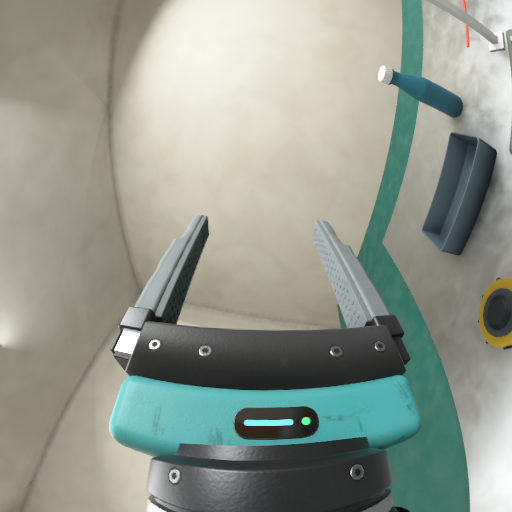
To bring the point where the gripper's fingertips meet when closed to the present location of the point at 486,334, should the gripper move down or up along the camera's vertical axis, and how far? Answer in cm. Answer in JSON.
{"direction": "down", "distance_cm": 11.7}

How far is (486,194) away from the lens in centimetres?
20.2

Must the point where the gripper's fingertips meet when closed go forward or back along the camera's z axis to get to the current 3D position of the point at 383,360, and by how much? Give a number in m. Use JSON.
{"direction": "back", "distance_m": 0.114}

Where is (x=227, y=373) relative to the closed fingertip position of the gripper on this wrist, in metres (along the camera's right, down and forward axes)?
(-0.011, 0.052, -0.116)

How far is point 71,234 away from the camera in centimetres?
121.9

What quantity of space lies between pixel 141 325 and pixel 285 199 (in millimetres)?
1513

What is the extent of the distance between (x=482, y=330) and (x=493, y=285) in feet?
0.186

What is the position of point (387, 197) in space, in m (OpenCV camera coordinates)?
(0.425, -0.189, 0.608)

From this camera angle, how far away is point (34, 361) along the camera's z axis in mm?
834

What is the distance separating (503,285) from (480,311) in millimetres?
48

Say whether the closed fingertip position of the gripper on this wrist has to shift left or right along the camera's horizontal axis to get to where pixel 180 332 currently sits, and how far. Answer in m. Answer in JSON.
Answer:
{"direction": "left", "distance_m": 0.027}

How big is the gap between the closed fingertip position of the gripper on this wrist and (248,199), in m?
1.430

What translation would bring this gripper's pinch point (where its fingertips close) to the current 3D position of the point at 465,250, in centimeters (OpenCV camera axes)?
(35.3, 1.3, 8.9)

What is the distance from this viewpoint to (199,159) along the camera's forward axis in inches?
56.09

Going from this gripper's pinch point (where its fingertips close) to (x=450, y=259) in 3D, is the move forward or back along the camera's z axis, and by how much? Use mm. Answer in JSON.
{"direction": "forward", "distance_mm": 128}

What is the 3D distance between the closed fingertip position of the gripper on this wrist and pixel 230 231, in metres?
1.566

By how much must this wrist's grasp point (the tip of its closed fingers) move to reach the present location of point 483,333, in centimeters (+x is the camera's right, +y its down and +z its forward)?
(27.4, 11.7, -1.3)

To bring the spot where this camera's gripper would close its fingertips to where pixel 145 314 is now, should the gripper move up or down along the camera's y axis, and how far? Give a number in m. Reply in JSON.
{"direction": "down", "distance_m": 0.044}

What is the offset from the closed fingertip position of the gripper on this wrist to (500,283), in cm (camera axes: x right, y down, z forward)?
(28.2, 5.4, -2.5)

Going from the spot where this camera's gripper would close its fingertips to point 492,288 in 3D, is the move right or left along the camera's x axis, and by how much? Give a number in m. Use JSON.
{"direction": "right", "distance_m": 0.282}
